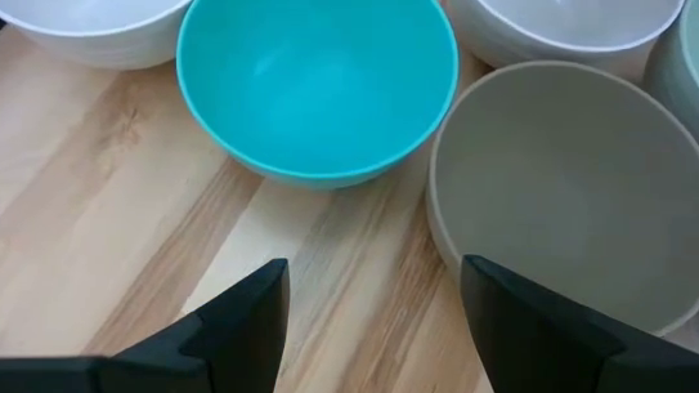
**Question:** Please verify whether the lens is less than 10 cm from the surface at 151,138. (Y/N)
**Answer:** N

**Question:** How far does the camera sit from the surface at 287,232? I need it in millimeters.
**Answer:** Approx. 267 mm

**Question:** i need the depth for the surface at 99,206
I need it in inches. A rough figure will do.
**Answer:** Approx. 10 in

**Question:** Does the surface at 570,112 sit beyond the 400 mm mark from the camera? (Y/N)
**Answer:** N

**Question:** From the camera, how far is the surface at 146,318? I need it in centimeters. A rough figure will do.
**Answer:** Approx. 24 cm

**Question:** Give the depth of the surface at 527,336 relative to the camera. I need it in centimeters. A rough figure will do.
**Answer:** Approx. 8 cm

